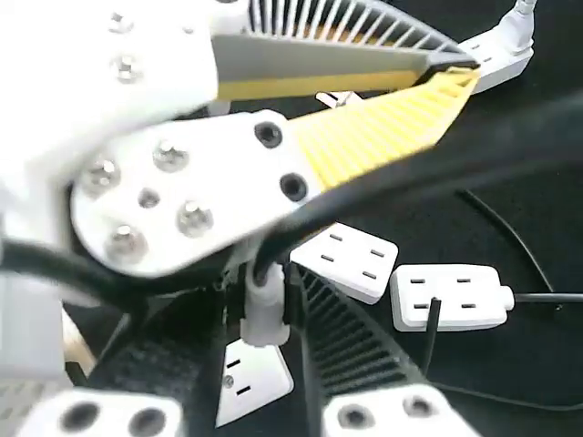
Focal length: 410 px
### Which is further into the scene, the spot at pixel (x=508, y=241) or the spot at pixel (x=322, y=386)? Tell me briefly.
The spot at pixel (x=508, y=241), by depth.

